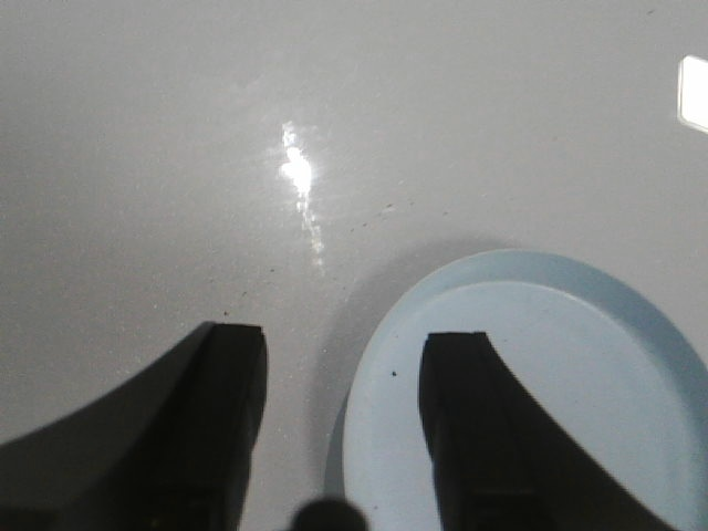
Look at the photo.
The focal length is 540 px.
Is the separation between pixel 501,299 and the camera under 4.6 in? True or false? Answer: false
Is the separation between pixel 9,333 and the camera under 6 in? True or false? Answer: false
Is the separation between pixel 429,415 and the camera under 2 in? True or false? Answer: false
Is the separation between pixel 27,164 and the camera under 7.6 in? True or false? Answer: false
